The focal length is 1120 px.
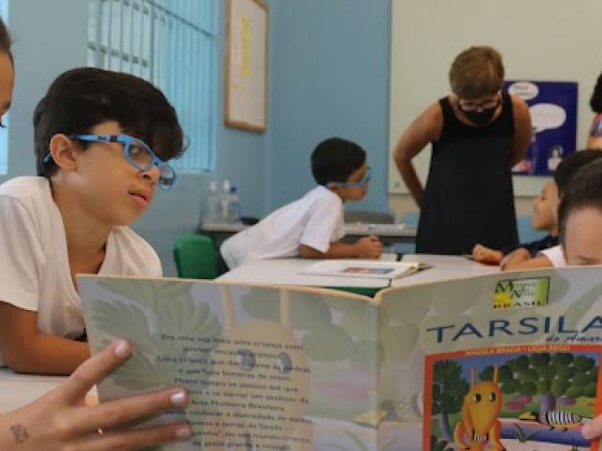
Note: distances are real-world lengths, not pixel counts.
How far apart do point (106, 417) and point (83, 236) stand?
104 centimetres

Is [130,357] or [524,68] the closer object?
[130,357]

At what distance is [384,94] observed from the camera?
639cm

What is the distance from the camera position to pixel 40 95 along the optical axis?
3.10 m

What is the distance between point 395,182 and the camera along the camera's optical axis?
634 cm

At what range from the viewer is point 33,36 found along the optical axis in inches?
122

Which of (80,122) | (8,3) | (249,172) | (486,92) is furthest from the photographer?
(249,172)

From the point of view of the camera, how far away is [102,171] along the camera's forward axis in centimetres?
193

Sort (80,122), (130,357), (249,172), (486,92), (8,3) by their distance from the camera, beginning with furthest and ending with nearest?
(249,172) → (486,92) → (8,3) → (80,122) → (130,357)

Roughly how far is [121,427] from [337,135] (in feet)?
18.1

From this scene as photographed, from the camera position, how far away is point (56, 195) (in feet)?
6.41

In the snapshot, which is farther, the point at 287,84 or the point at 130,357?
the point at 287,84

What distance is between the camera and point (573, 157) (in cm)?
341

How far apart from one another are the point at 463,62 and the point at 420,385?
125 inches

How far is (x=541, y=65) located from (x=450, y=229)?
223 cm

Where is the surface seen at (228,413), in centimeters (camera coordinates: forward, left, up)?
(96, 6, -16)

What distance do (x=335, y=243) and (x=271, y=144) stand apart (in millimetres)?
2288

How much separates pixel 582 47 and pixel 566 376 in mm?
5588

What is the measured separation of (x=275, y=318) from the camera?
917mm

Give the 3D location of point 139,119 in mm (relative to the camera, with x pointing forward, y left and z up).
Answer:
(1970, 284, 186)

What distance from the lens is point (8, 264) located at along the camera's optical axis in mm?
1801

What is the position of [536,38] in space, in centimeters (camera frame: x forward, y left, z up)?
(623, -130, 103)
